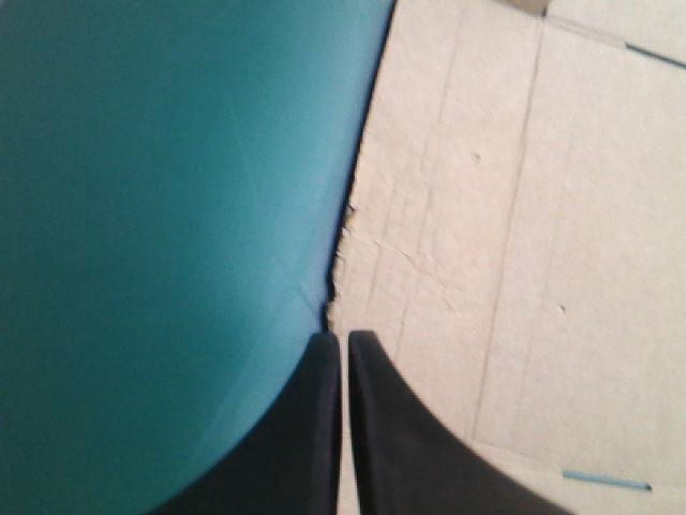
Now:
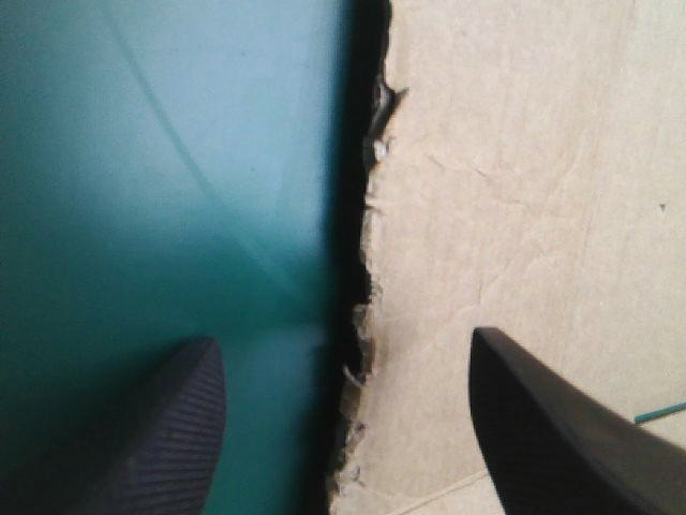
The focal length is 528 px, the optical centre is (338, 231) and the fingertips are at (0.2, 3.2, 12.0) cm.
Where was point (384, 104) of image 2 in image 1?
[348, 213]
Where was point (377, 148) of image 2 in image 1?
[343, 230]
